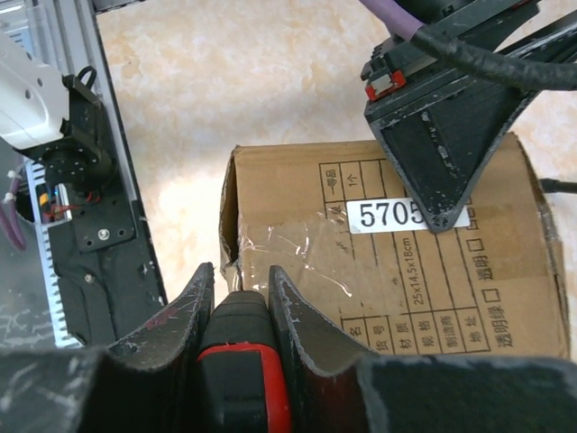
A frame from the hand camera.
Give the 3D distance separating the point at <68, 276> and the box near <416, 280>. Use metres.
0.394 metres
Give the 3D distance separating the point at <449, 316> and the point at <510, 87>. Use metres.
0.116 metres
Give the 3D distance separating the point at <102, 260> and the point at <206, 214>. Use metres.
0.134 metres
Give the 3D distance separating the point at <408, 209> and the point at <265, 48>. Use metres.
0.397 metres
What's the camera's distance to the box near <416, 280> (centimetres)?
21.9 centimetres
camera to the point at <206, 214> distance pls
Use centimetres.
47.3 centimetres
